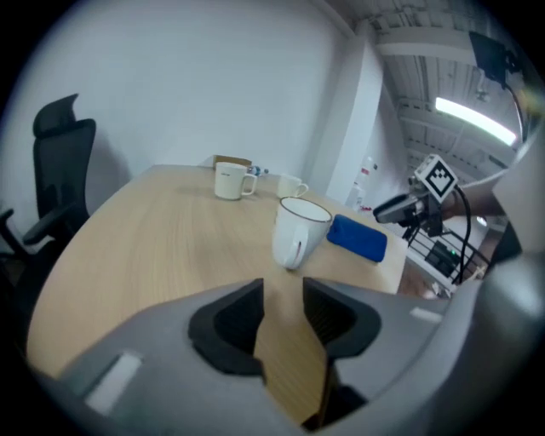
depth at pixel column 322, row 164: 1162 millimetres
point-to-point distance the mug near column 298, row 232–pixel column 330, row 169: 1154 millimetres
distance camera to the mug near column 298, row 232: 153 millimetres
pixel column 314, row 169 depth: 1238 millimetres
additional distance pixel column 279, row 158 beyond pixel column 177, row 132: 445 millimetres
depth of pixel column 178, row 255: 157 millimetres
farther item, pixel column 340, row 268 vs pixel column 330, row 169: pixel column 330, row 169
